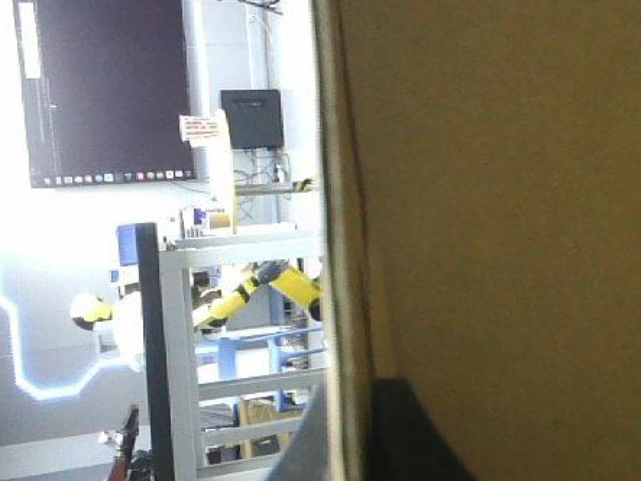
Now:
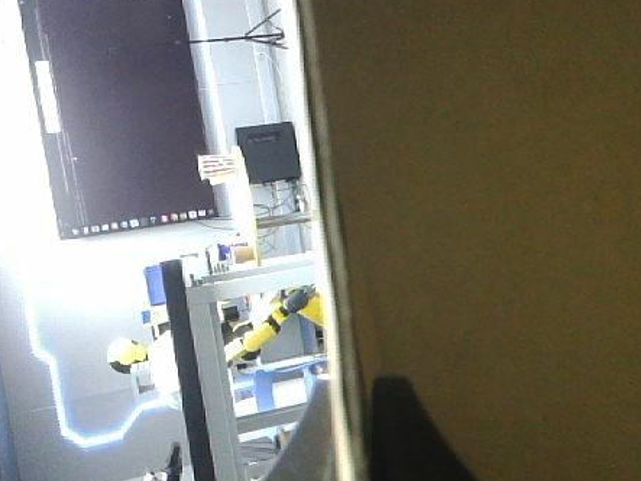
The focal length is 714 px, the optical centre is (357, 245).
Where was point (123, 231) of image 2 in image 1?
[97, 184]
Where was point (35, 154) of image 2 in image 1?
[12, 98]
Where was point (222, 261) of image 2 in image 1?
[196, 225]
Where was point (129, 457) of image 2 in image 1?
[84, 412]
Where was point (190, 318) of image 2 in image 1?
[160, 282]
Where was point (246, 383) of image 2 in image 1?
[209, 348]
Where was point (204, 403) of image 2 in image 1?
[168, 369]
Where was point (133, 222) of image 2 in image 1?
[108, 176]
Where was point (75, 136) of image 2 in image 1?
[55, 84]
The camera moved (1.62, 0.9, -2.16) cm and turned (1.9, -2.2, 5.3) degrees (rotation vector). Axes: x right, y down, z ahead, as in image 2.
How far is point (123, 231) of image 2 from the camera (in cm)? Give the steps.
Same point in image 1: (97, 184)
Lens distortion: small
Corrected for the turn = (97, 184) rotated by (-1.9, 2.2, -5.3) degrees = (125, 231)
Disparity in x = 125 - 123 = 2 px, too small to triangulate
Depth by eye: about 541.2 cm
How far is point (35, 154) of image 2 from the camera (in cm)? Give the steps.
Same point in image 1: (12, 98)
Lens distortion: small
Corrected for the turn = (12, 98) rotated by (-1.9, 2.2, -5.3) degrees = (36, 155)
Disparity in x = 36 - 35 = 1 px, too small to triangulate
Depth by eye: about 528.1 cm
